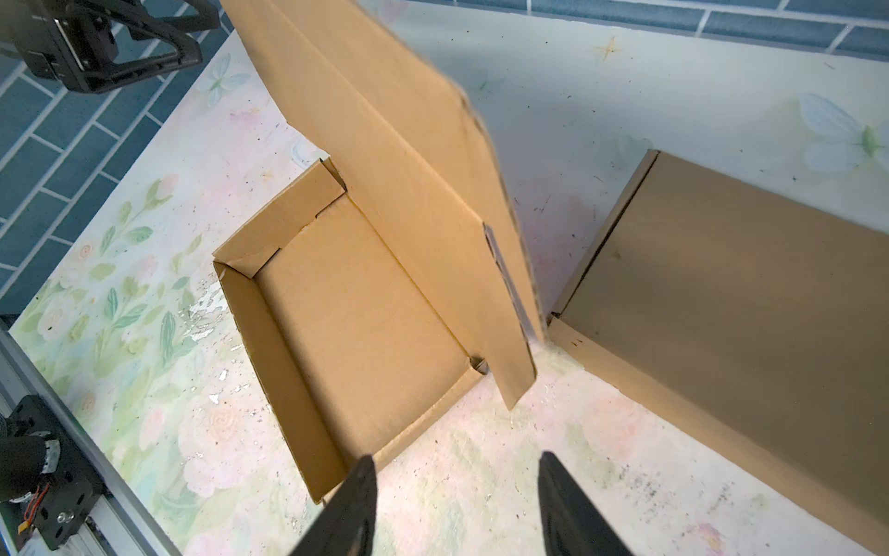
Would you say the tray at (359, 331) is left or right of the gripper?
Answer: left
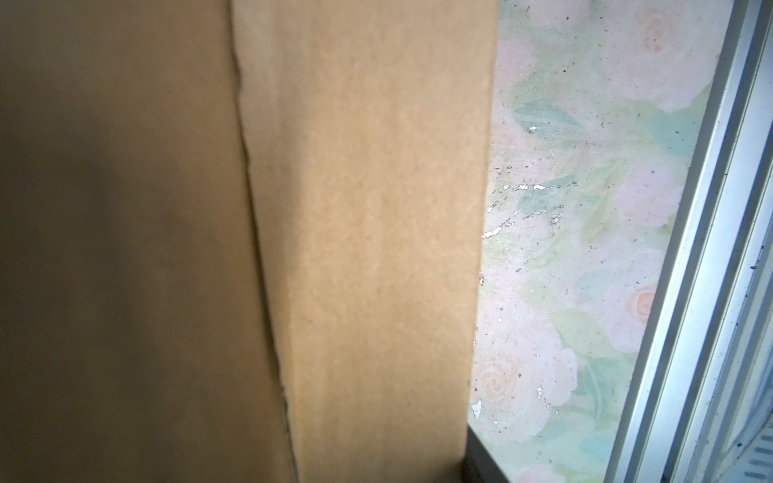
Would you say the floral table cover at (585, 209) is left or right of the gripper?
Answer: right
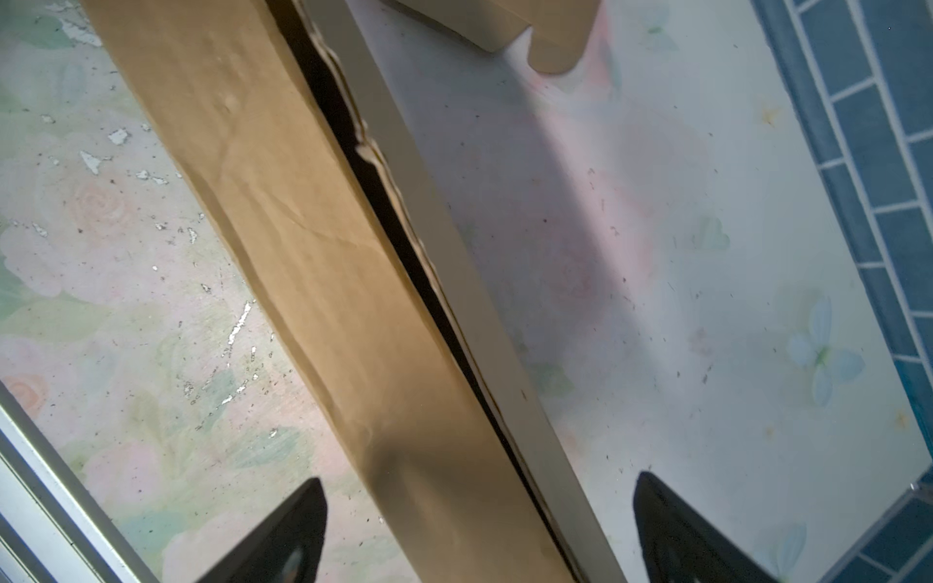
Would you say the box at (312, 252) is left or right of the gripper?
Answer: left
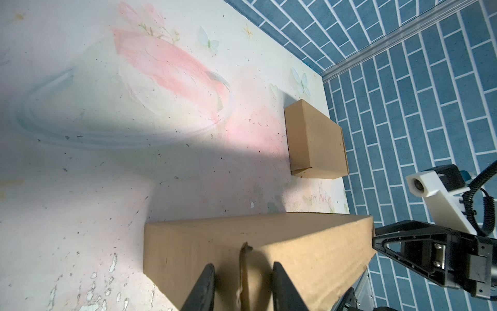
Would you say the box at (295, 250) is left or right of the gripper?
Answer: right
